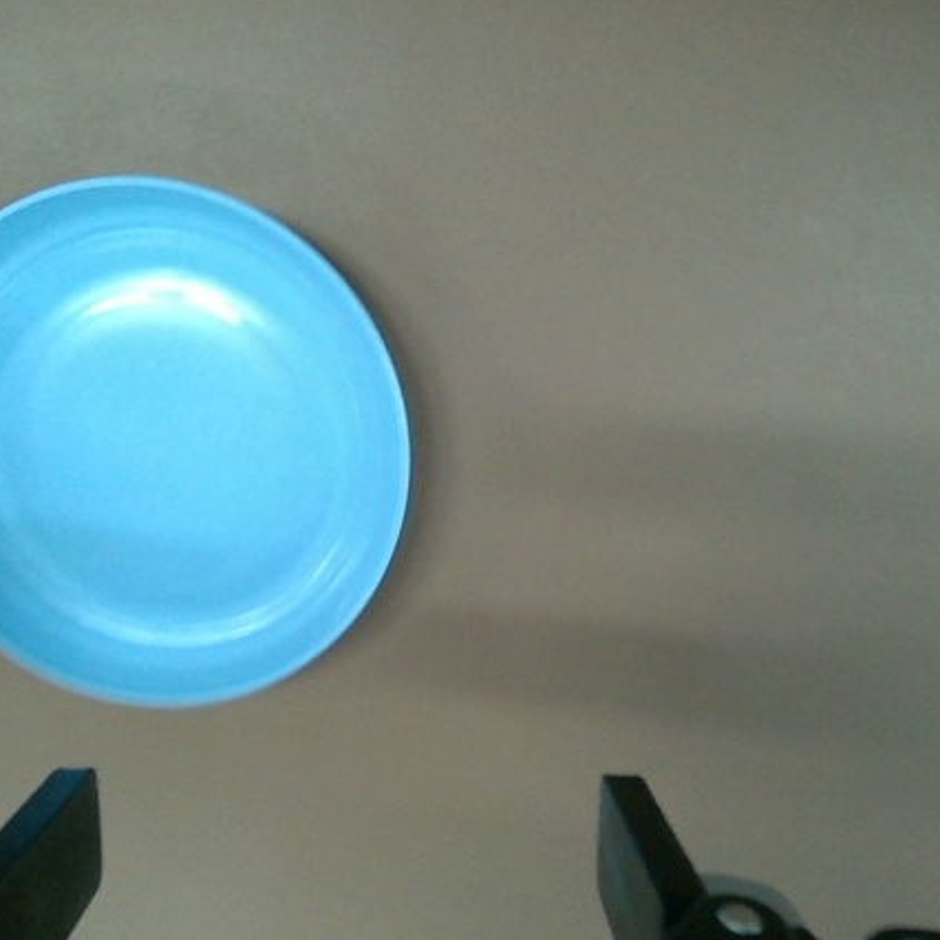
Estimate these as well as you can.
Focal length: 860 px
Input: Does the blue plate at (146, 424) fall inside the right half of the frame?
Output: no
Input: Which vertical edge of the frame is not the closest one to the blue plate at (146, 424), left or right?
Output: right
